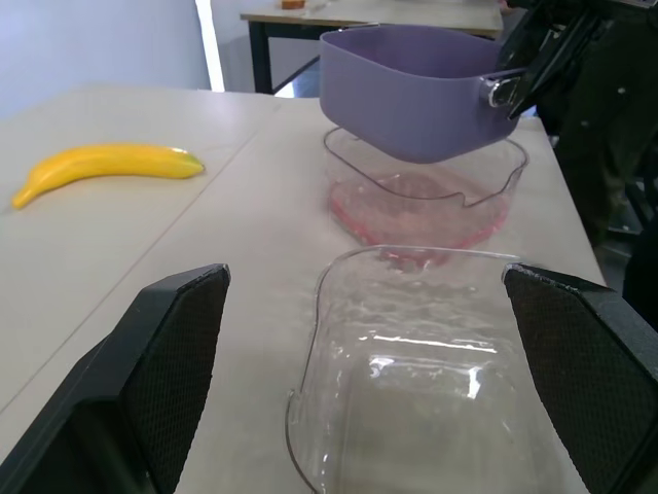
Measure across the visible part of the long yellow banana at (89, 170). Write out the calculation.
True size ≈ 16.9 cm
Opposite edges: (24, 182), (189, 152)
Apparent size = √((189 − 24)² + (182 − 152)²) = 168 px
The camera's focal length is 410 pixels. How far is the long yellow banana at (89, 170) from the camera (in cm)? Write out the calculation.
Depth = focal length × true size / apparent size = 410 × 16.9 / 168 = 41.2 cm
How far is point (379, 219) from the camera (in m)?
0.33
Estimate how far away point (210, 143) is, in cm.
51.9
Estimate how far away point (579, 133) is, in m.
0.84
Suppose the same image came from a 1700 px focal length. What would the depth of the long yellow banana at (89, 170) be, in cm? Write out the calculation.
Depth = focal length × true size / apparent size = 1700 × 16.9 / 168 = 171.0 cm
